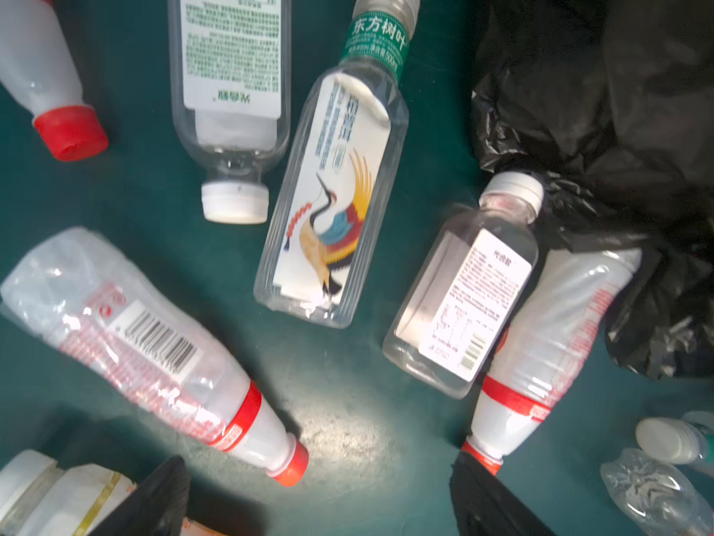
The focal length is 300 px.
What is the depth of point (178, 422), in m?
0.171
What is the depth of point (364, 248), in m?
0.170
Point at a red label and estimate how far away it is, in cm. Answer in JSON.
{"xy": [518, 403], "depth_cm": 23.4}
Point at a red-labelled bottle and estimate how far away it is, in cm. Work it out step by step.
Location: (12, 30)
Opposite edges: (4, 86), (65, 40)
Size in the image = sqrt((65 - 4)^2 + (86 - 40)^2) = 76 px
Real size ≈ 3.7 cm
Distance from the camera = focal length * real size / size in the image = 300 * 3.7 / 76 = 14.6 cm
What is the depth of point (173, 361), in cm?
16.5
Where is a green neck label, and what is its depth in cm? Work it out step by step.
Location: (378, 39)
Opposite edges: (350, 31), (407, 52)
Size in the image = sqrt((407 - 350)^2 + (52 - 31)^2) = 61 px
Real size ≈ 3.9 cm
Distance from the camera = focal length * real size / size in the image = 300 * 3.9 / 61 = 19.2 cm
